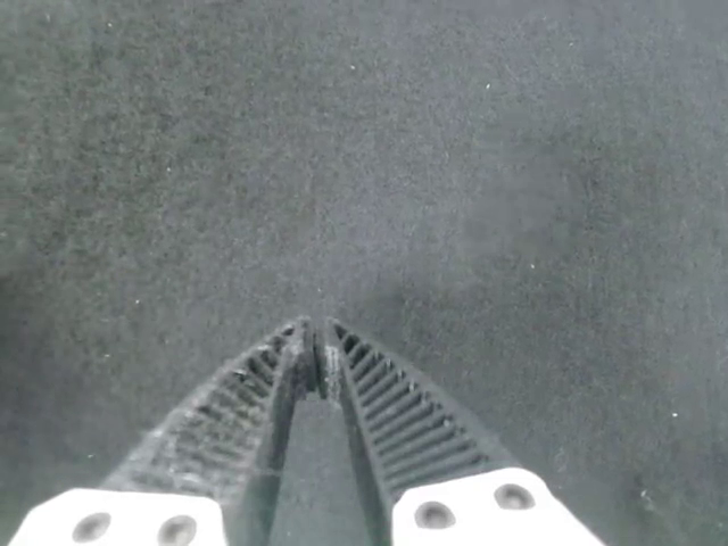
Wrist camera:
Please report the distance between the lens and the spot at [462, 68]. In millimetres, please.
202 millimetres
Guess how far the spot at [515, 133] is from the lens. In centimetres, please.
20.1 centimetres
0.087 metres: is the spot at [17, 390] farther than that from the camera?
Yes
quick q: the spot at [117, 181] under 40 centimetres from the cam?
Yes
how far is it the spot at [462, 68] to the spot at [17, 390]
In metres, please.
0.184 metres
